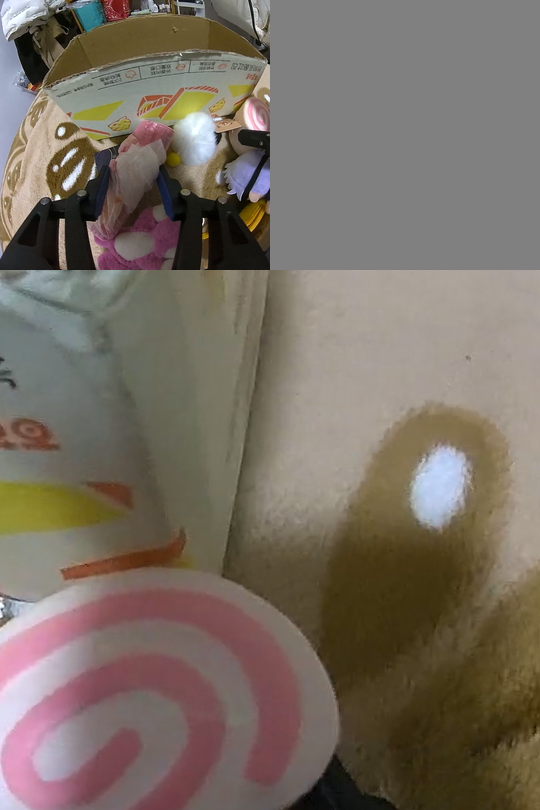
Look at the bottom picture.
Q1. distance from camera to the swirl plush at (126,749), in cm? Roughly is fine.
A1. 9 cm

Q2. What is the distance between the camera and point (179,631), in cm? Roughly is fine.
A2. 10 cm

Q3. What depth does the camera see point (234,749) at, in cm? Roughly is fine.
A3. 9 cm

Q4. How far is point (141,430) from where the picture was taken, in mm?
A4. 71 mm

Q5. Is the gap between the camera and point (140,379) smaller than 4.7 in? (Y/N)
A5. Y

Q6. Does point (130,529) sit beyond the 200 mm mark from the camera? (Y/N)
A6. N

